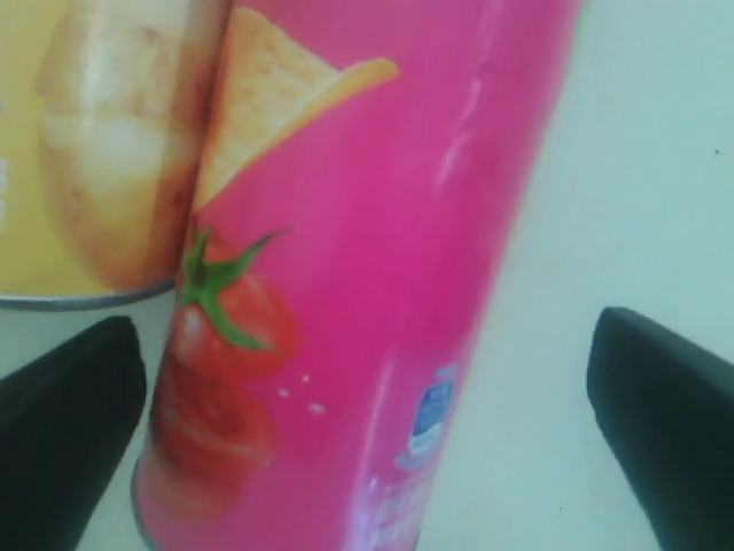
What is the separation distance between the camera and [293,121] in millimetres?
92

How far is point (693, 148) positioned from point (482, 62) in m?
0.098

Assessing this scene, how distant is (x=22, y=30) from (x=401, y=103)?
62 mm

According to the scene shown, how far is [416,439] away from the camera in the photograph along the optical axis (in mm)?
106

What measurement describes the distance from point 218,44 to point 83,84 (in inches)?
0.97

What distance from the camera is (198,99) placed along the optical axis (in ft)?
0.350

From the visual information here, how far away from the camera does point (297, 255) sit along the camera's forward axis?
0.308 feet

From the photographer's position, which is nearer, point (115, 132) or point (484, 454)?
point (115, 132)

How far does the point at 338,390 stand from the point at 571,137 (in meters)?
0.100

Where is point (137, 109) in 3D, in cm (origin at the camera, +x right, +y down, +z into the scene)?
(-4.0, -2.5, 10.1)

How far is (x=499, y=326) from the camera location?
0.543ft

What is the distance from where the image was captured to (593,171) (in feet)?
0.512

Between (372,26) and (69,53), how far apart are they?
0.166 feet

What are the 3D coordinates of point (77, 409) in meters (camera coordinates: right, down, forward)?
(-0.045, 0.025, 0.089)

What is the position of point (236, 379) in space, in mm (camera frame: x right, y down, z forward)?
(-22, 23, 99)

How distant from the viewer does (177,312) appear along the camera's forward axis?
106mm

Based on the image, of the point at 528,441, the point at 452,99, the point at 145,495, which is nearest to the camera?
the point at 452,99

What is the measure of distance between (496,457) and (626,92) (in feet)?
0.366

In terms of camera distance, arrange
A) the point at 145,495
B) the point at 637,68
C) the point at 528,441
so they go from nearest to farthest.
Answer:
the point at 145,495
the point at 637,68
the point at 528,441

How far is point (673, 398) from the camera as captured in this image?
8.7cm

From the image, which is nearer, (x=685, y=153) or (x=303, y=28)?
(x=303, y=28)

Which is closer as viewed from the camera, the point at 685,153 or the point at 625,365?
the point at 625,365

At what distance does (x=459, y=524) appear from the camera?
17.8cm
